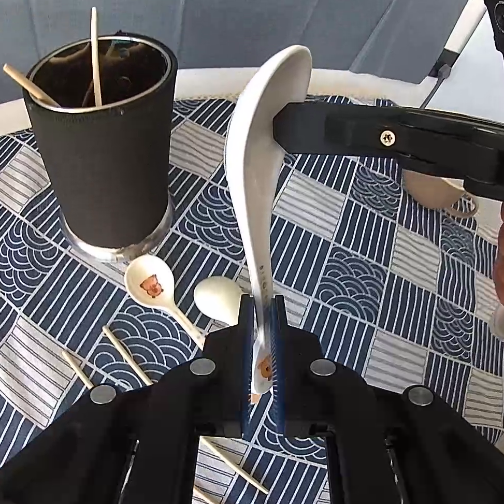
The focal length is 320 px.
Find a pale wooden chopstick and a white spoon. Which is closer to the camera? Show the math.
Pale wooden chopstick: at (238, 469), depth ≈ 19.7 cm
White spoon: at (218, 296), depth ≈ 26.4 cm
Comparison: 19.7 < 26.4
Closer to the camera: pale wooden chopstick
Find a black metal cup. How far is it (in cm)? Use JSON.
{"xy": [105, 156], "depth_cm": 17.6}
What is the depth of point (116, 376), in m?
0.218
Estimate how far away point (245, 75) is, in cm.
48.1
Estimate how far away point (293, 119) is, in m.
0.105
